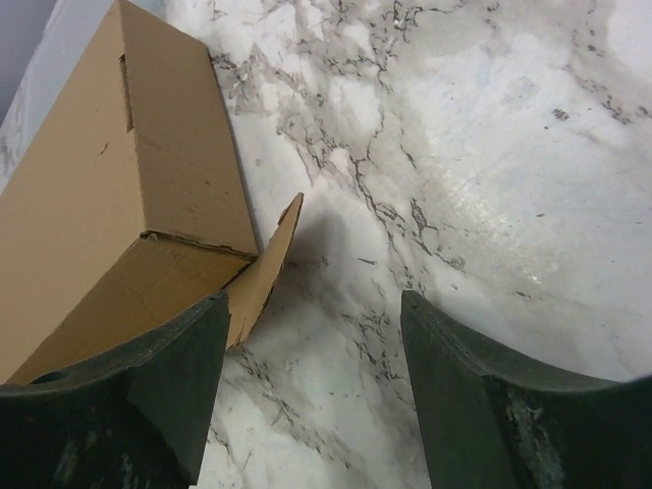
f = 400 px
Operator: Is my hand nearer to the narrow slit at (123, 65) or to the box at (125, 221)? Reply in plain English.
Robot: The box is nearest.
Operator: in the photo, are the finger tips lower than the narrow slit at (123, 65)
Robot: Yes.
